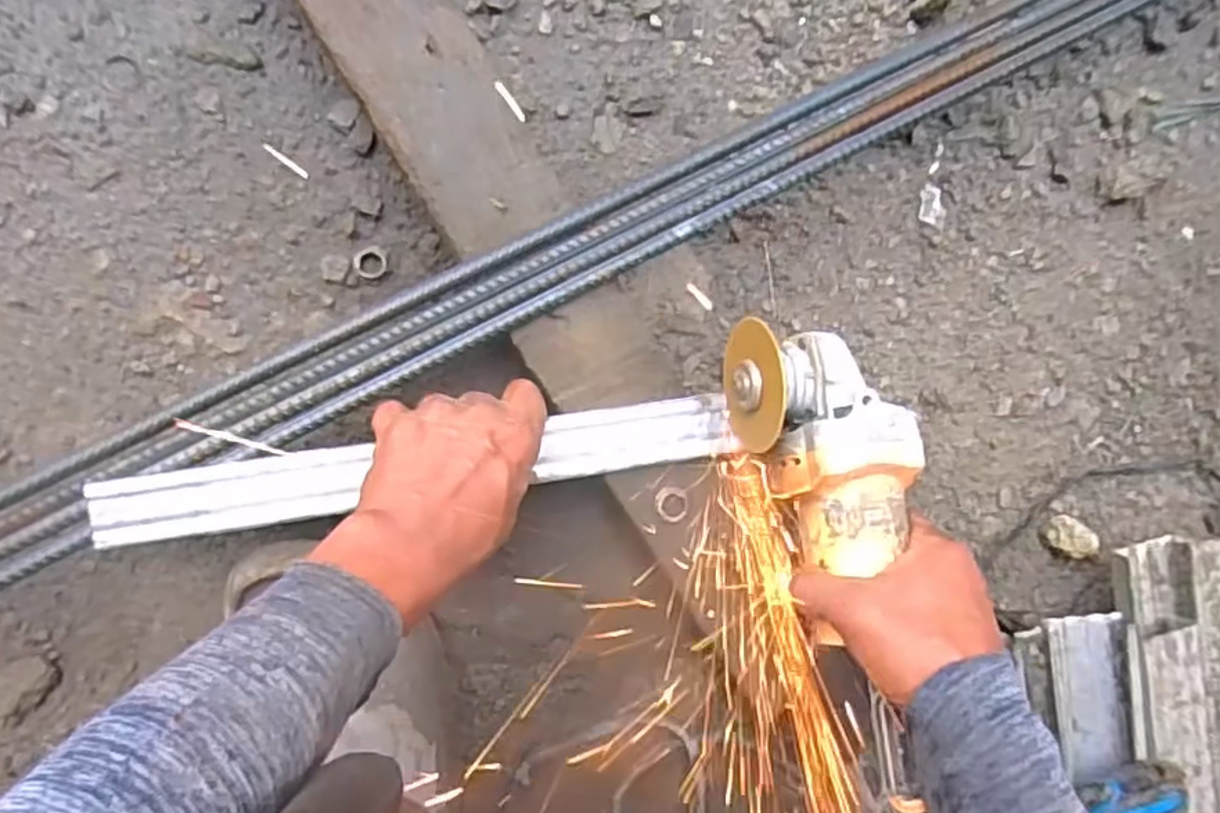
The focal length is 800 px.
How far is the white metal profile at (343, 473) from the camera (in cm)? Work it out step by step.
Opposite edges: (86, 519), (728, 419)
Actual span ≈ 36.8 cm
Span in pixels = √((728 − 86)² + (519 − 419)²) = 650 px
Depth = focal length × actual span ÷ span in pixels = 800 × 36.8 ÷ 650 = 45.3 cm
